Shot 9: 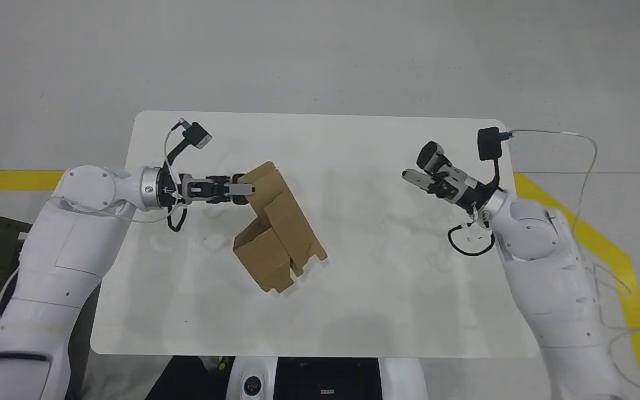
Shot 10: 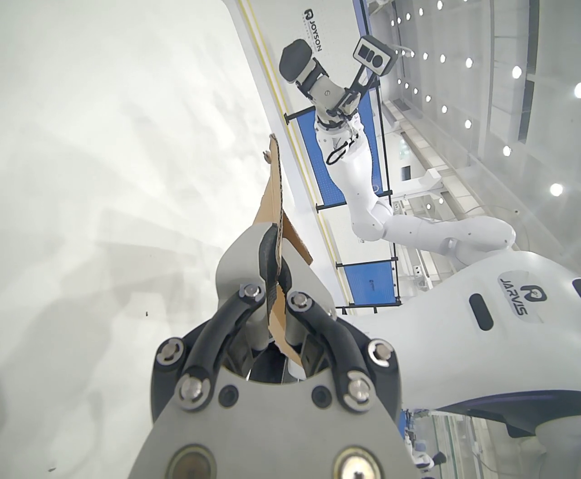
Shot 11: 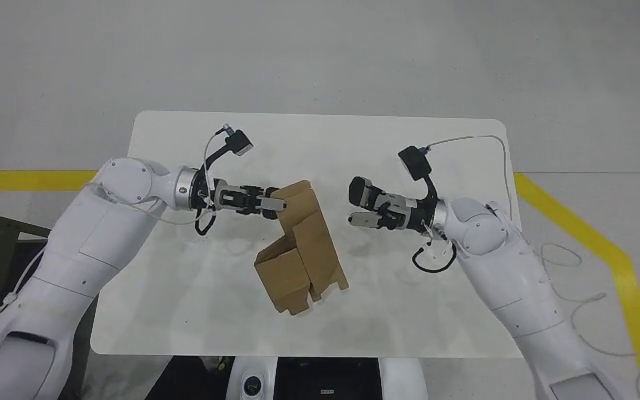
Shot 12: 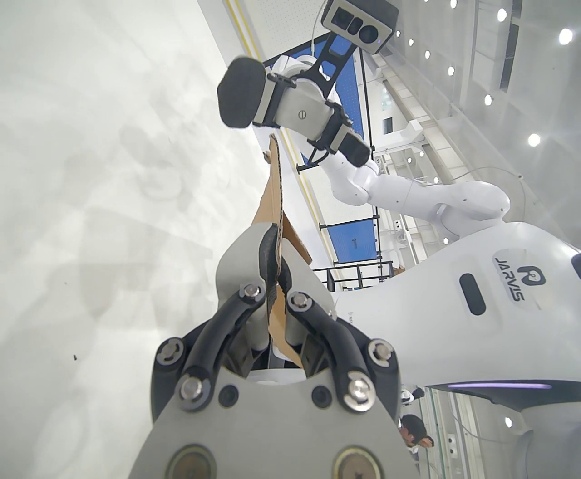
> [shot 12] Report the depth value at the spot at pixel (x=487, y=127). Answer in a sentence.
The range from the camera to the spot at pixel (x=487, y=127) is 3.78 meters.
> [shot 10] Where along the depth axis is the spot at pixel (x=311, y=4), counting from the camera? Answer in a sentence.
The camera is separated from the spot at pixel (x=311, y=4) by 2.10 meters.
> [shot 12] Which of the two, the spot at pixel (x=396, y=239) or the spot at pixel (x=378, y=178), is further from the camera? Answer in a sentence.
Seen from the camera, of the spot at pixel (x=396, y=239) and the spot at pixel (x=378, y=178) the further one is the spot at pixel (x=396, y=239).
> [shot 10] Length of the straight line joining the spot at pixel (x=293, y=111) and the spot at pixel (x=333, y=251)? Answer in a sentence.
The actual distance between the spot at pixel (x=293, y=111) and the spot at pixel (x=333, y=251) is close to 2.41 meters.
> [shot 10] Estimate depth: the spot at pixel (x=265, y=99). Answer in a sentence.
Along the camera's viewing axis, the spot at pixel (x=265, y=99) is 2.47 meters out.
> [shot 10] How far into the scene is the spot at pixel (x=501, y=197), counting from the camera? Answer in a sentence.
Along the camera's viewing axis, the spot at pixel (x=501, y=197) is 4.00 meters out.
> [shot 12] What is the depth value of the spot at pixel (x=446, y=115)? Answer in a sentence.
From where the picture was taken, the spot at pixel (x=446, y=115) is about 4.65 meters away.
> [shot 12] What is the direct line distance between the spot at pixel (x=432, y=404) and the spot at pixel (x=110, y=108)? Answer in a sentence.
The distance separating the spot at pixel (x=432, y=404) and the spot at pixel (x=110, y=108) is roughly 6.79 meters.
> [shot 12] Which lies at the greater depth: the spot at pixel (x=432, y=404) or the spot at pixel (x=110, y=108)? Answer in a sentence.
As for the spot at pixel (x=432, y=404) and the spot at pixel (x=110, y=108), the farther away is the spot at pixel (x=432, y=404).
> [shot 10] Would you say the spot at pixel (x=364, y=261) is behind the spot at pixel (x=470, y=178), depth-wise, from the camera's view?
No.
